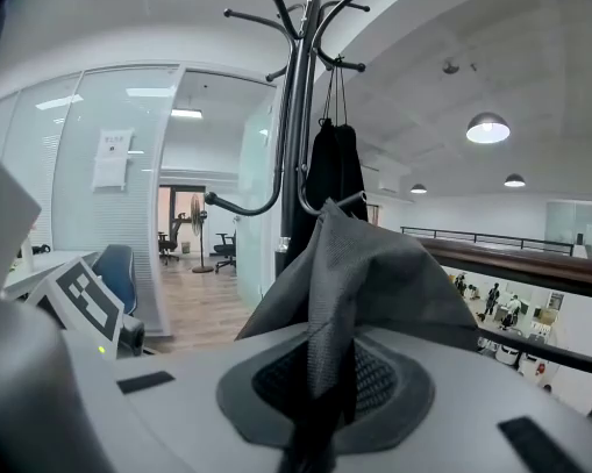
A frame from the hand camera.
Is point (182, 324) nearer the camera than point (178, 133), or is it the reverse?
point (182, 324)

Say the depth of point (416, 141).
3.08 m

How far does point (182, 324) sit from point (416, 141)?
5.11 m

